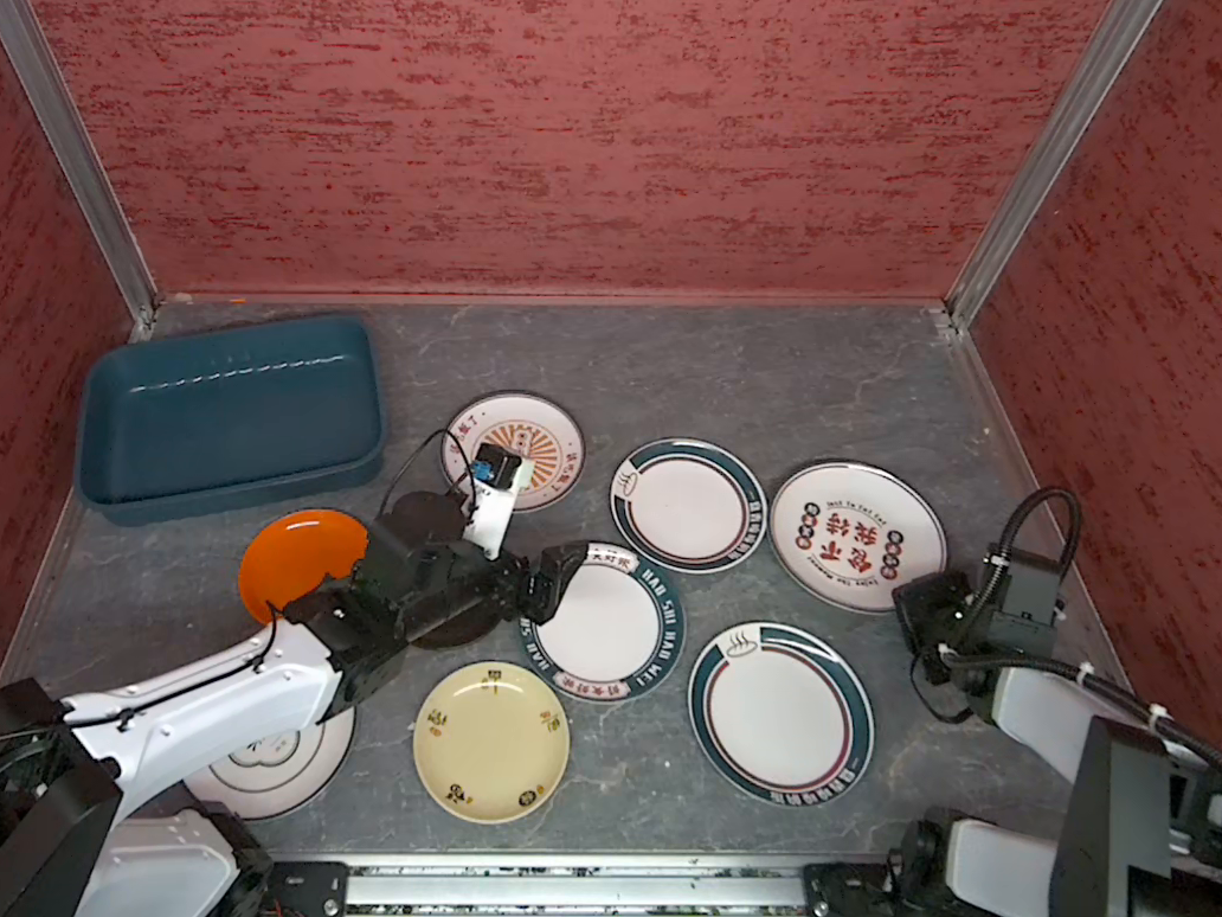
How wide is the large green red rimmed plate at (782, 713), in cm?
18.5
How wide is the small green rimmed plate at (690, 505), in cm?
18.7
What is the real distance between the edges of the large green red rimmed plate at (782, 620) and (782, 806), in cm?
18.2
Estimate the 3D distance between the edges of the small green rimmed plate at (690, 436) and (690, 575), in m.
0.18
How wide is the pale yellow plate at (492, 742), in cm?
15.5
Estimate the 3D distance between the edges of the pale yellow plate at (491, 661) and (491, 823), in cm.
15.0
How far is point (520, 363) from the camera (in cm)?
118.0
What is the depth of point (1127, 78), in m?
0.97
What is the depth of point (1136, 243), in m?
0.95
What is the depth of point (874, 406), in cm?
113.6
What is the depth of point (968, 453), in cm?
109.1
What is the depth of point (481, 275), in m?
1.26
